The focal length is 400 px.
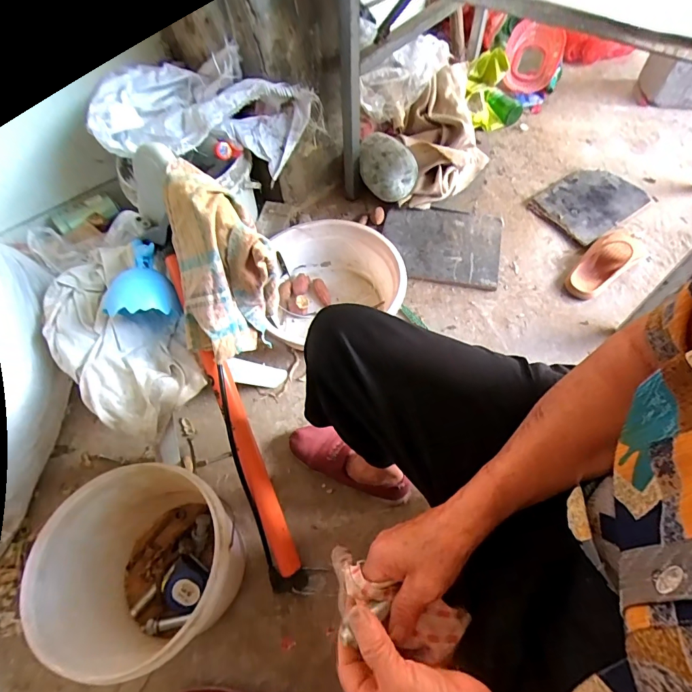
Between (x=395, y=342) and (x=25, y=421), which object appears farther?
(x=25, y=421)

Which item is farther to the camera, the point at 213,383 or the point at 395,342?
the point at 213,383

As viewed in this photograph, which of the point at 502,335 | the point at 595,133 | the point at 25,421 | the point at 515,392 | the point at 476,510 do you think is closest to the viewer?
the point at 476,510

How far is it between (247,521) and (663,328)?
0.67m

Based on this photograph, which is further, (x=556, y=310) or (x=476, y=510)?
(x=556, y=310)

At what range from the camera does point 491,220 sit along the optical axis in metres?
1.07

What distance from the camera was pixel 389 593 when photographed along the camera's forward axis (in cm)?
33.9

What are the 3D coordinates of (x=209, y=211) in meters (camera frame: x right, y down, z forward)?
(-0.172, -0.169, 0.506)

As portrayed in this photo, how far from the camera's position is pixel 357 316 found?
0.42 meters

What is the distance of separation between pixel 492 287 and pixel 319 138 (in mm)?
546

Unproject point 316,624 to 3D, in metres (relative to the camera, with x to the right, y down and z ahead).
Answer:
(-0.047, 0.446, 0.644)

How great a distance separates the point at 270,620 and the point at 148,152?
0.74 meters

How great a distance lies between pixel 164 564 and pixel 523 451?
61.1 centimetres

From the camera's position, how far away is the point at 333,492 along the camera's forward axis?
0.74 meters

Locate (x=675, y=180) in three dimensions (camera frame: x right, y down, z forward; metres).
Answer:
(0.928, -0.467, 1.133)

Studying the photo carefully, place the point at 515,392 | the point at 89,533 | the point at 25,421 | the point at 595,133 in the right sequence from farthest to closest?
the point at 595,133 > the point at 25,421 > the point at 89,533 > the point at 515,392

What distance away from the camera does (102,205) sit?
3.272ft

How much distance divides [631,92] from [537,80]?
31.2 centimetres

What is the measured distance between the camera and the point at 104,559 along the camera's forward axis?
611 millimetres

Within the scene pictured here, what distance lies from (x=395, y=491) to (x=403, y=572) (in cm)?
36.9

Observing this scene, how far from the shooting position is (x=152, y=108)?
781 mm

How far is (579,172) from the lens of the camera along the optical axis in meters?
1.16

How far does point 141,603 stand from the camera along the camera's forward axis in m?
0.64
